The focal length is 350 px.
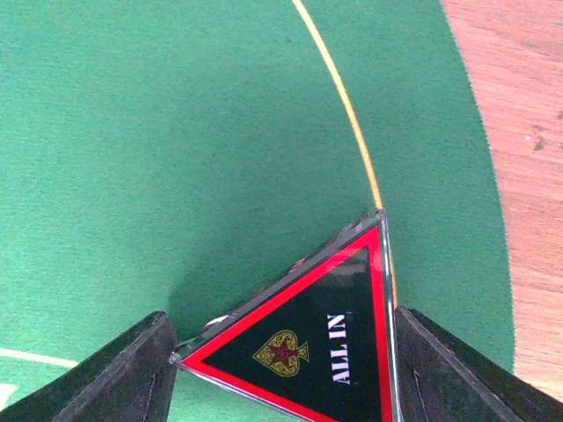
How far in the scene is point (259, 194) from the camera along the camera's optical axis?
0.097 m

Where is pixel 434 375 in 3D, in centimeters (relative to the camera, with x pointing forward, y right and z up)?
(7.2, 3.2, -3.4)

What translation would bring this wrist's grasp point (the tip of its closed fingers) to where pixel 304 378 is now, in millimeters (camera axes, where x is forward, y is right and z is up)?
(-7, 5, -10)

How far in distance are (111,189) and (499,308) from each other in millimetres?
118

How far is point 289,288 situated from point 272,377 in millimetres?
24

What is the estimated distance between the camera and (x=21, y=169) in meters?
0.094

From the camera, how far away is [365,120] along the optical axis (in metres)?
0.097

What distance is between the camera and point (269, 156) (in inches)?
3.80

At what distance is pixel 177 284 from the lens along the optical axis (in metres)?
0.097

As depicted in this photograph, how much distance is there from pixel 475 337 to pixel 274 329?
6.2 cm

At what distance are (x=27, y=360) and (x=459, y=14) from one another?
158 millimetres

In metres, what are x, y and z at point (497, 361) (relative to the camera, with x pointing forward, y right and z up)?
(0.103, 0.065, -0.045)

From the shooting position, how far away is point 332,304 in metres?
0.088

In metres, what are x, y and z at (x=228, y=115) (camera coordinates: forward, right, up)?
(0.095, -0.015, 0.027)

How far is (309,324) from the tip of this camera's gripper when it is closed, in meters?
0.011

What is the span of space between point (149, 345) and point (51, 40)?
85 millimetres

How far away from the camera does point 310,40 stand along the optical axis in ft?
0.312

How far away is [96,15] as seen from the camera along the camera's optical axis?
92 millimetres

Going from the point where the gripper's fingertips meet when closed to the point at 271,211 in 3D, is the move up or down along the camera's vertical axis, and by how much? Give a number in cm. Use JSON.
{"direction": "up", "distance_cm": 3.3}

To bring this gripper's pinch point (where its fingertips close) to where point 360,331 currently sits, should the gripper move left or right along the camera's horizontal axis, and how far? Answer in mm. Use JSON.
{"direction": "right", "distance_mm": 19}

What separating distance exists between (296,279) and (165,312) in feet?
0.131

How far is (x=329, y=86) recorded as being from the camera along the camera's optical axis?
0.315 feet
